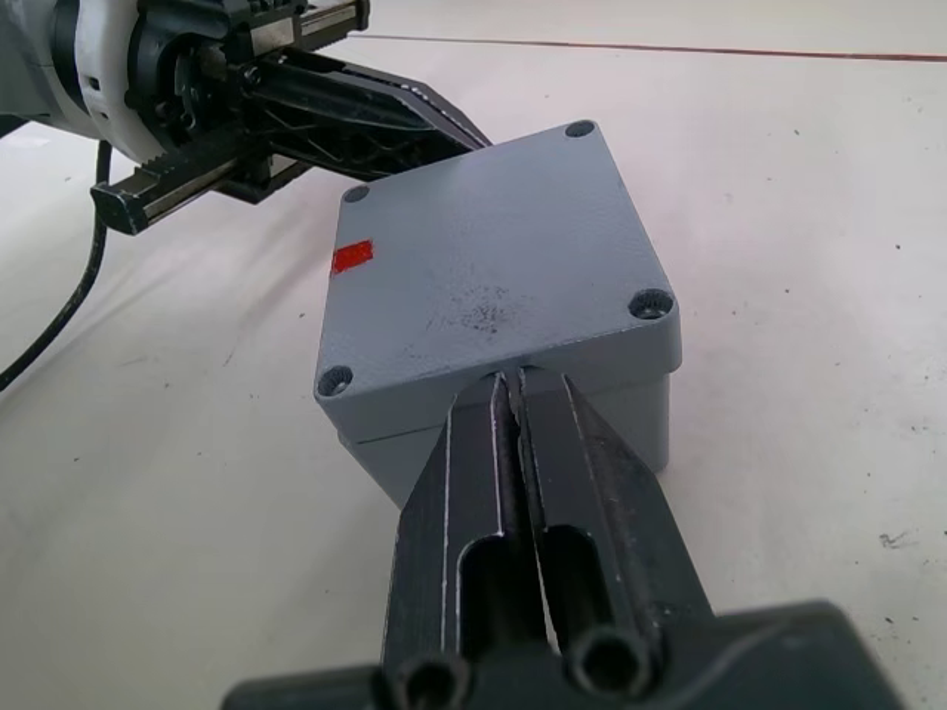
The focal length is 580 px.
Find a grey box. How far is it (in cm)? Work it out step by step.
Pixel: (514, 259)
Edge pixels: (322, 336), (670, 288)
Apparent size = √((670 - 322)² + (336 - 288)²) = 351 px
Real size ≈ 6.7 cm
Distance = focal length × real size / apparent size = 580 × 6.7 / 351 = 11.1 cm
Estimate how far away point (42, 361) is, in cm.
20.4
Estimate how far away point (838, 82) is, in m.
0.236
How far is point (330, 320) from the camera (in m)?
0.120
